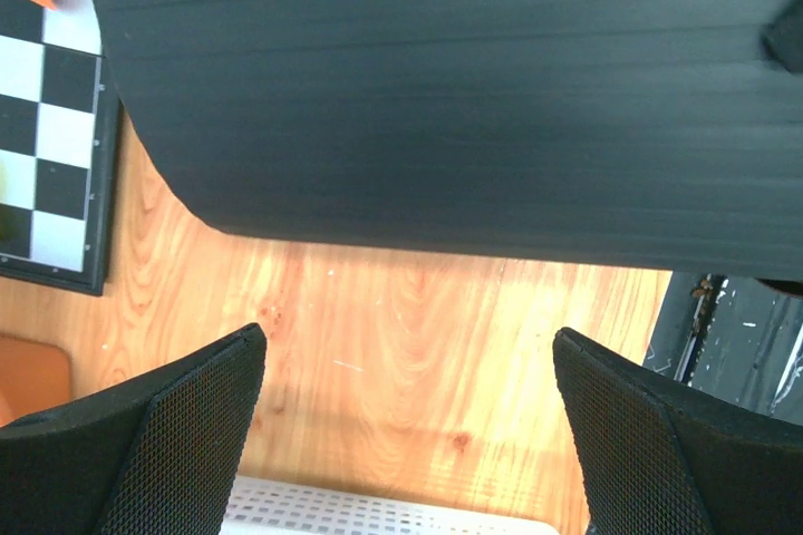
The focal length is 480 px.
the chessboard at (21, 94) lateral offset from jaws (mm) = 254 left
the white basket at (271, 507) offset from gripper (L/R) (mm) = 97 left
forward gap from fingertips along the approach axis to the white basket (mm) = 6
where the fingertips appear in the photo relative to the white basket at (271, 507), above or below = above
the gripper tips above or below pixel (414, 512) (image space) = above
